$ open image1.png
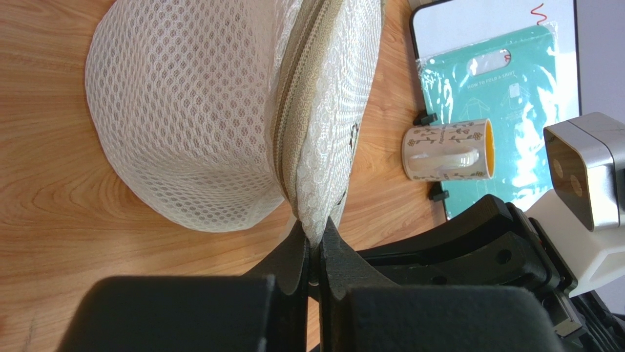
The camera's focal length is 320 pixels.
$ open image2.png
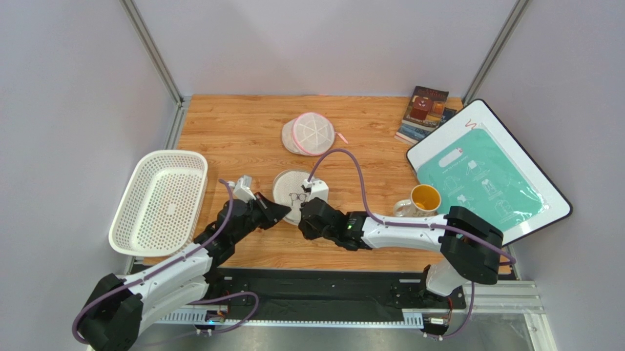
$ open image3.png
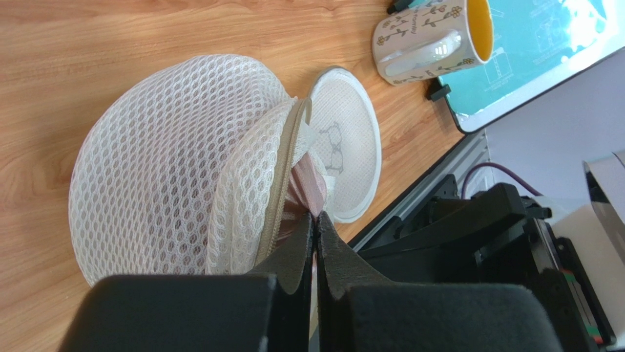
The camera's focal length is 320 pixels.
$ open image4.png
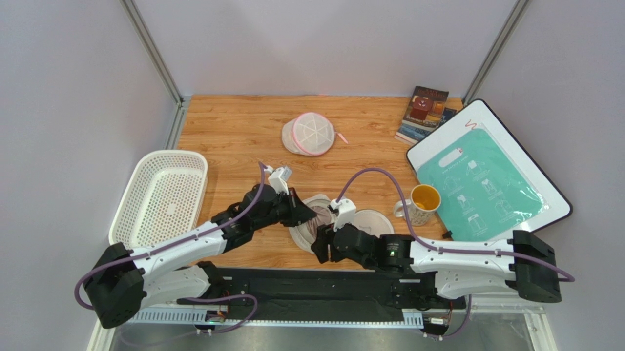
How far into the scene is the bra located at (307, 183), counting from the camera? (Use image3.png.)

Approximately 14.3 cm.

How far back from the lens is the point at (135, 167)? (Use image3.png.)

Approximately 13.9 cm.

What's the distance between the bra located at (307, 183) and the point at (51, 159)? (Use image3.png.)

Approximately 15.5 cm.

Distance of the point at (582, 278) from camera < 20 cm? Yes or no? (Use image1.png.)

Yes.

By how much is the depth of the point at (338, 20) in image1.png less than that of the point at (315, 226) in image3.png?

3.3 cm.

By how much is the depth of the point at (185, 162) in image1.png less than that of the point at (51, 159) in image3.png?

3.1 cm.

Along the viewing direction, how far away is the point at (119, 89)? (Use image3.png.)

Approximately 20.6 cm.

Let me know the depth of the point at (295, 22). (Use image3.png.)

Approximately 31.4 cm.

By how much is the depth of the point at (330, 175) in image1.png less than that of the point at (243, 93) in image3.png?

3.8 cm.

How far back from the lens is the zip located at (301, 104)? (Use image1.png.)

Approximately 9.4 cm.

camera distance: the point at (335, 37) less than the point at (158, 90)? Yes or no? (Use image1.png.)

Yes.

